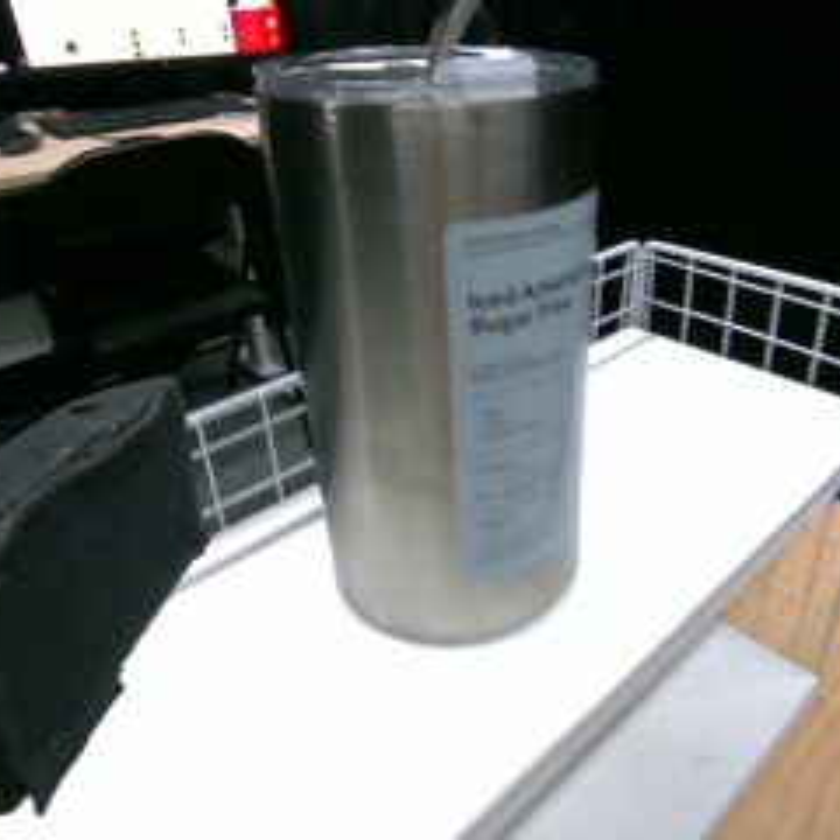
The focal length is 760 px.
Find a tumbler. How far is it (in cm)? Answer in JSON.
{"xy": [442, 330], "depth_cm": 18.0}
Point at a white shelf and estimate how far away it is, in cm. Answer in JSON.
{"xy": [687, 456], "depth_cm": 32.4}
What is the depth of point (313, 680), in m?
0.225
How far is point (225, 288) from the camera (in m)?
1.646
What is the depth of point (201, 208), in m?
1.478
